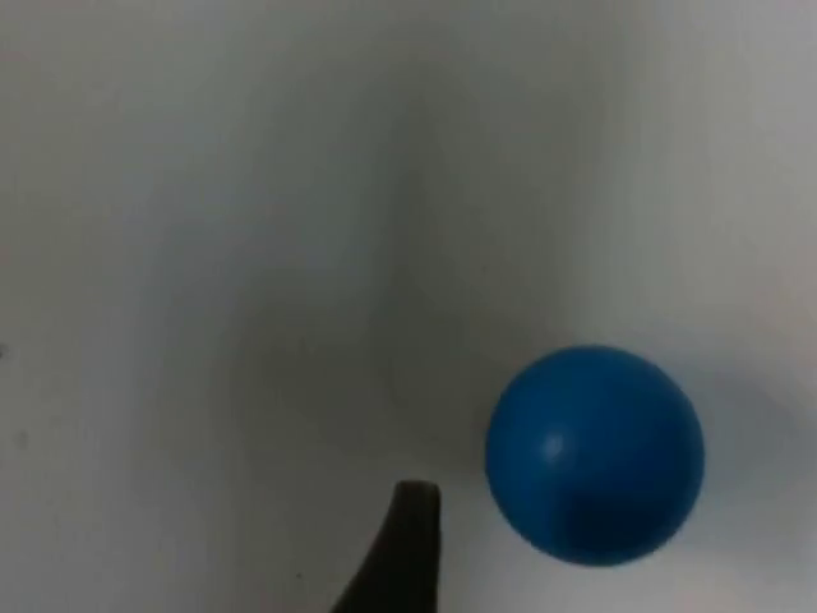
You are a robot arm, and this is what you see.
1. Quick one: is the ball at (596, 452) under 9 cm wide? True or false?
True
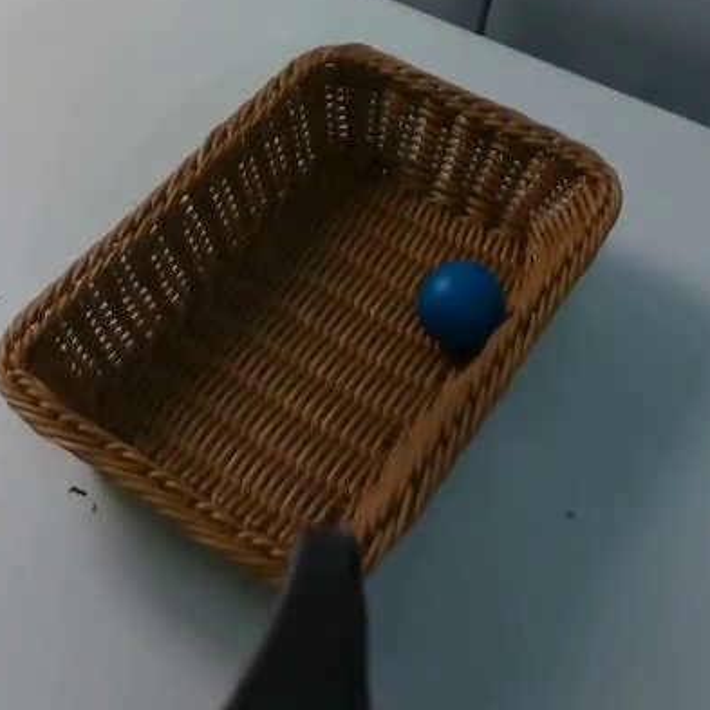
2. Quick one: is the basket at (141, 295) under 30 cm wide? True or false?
True
